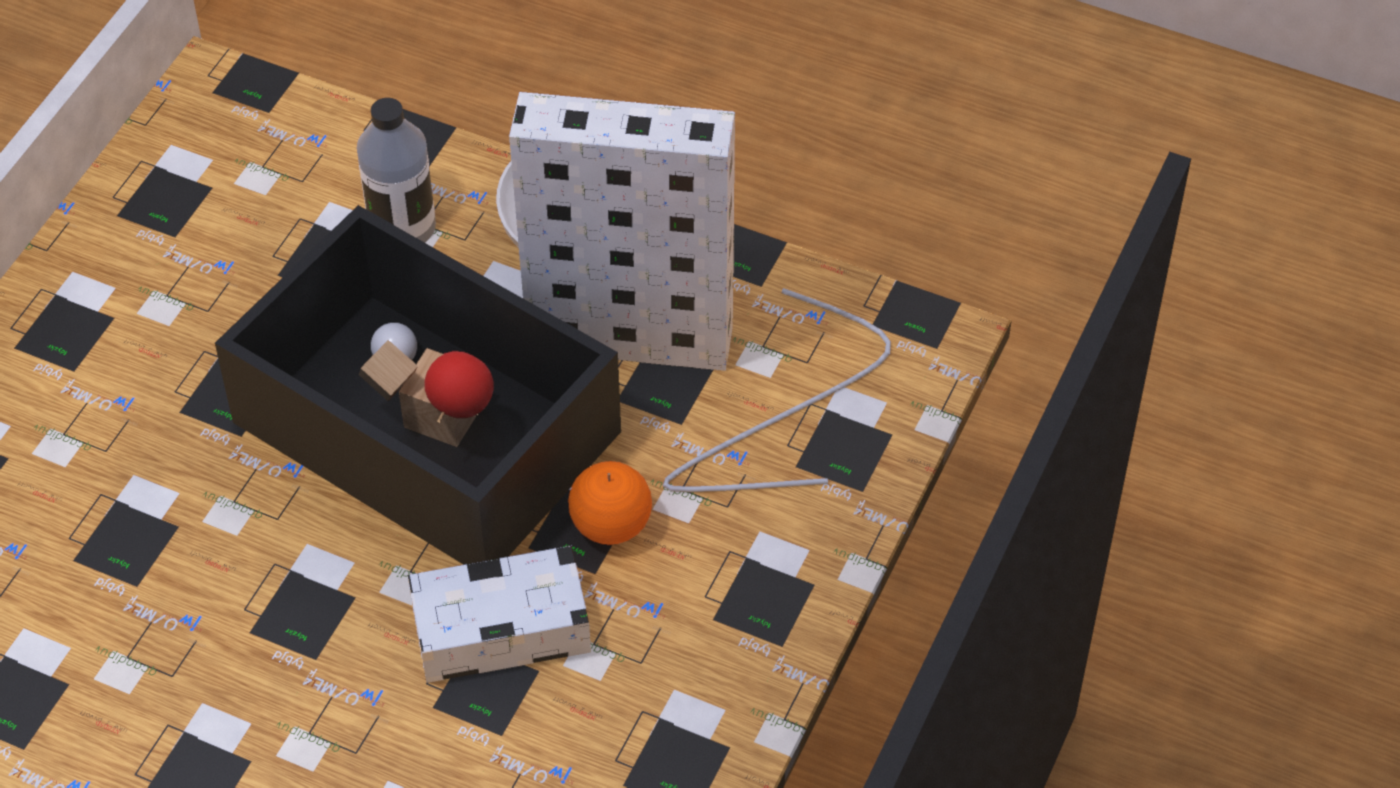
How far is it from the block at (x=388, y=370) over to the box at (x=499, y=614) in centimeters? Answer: ~26 cm
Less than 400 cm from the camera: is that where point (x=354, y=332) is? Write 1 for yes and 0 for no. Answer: 1
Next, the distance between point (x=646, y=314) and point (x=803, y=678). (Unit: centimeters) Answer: Just about 38 cm.
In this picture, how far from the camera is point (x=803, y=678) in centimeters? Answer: Estimated at 239 cm.
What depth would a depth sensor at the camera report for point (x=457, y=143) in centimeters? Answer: Approximately 277 cm.
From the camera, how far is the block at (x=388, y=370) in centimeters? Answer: I'd estimate 248 cm.
